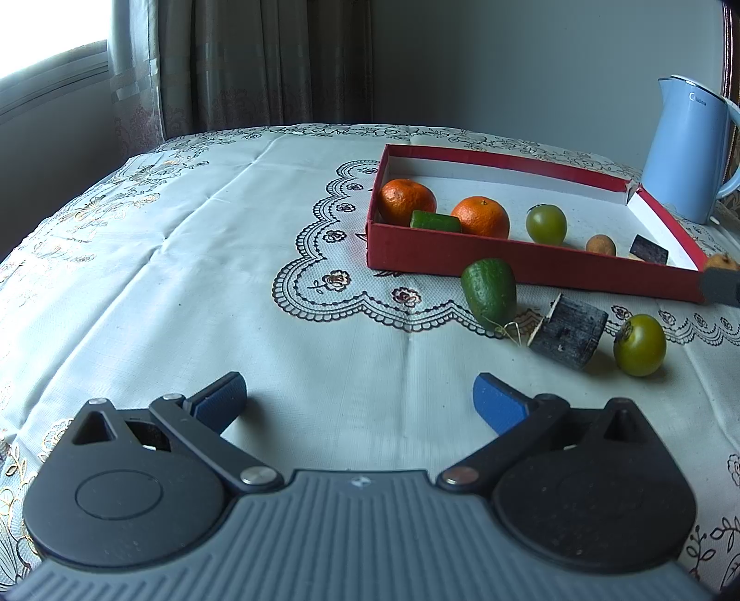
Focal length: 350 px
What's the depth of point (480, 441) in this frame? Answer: Point (480, 441) sits about 5.2 in away.
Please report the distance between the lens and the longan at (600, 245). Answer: About 8.7 in.
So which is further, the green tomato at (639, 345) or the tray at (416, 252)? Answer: The farther one is the tray.
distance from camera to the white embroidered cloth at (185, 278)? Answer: The camera is 8.6 in from the white embroidered cloth at (185, 278).
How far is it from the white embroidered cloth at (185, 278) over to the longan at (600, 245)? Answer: That's roughly 12.2 in.
